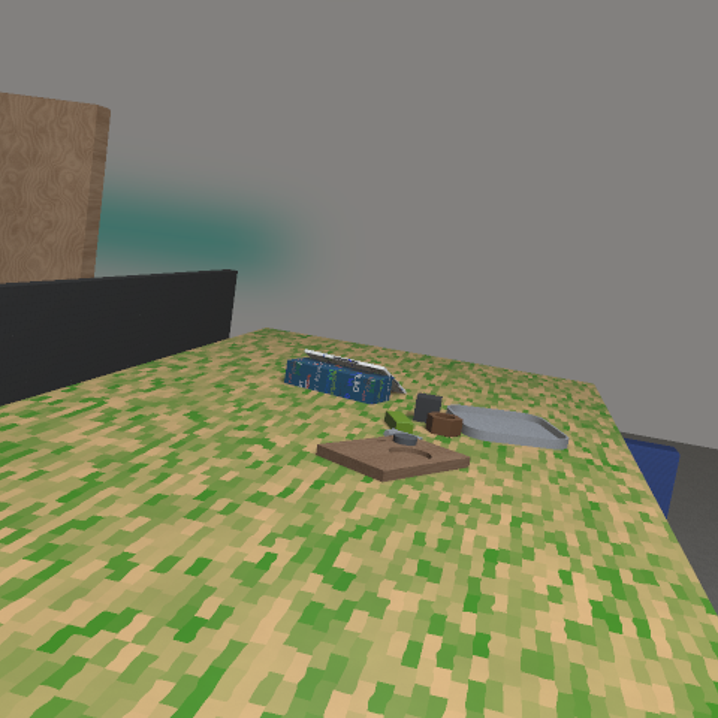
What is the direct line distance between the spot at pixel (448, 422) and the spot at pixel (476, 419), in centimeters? 13 centimeters
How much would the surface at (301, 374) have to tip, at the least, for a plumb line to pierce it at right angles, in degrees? 90°
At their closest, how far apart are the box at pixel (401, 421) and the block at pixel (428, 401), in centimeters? 3 centimeters
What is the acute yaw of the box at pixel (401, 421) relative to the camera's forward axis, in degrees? 12°
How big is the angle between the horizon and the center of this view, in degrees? 9°
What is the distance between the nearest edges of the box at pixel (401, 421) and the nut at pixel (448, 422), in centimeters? 3 centimeters
